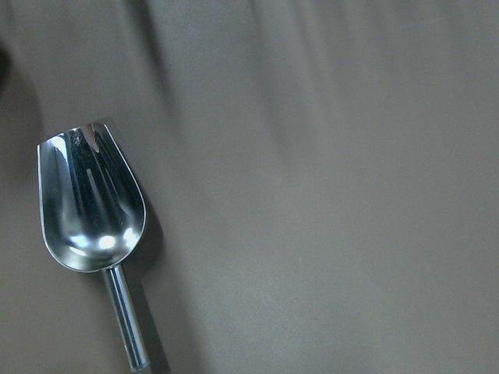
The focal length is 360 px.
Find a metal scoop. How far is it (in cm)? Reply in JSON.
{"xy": [92, 208], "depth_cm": 34.6}
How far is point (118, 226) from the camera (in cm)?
34.4
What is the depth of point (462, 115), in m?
0.380
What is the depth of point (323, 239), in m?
0.379
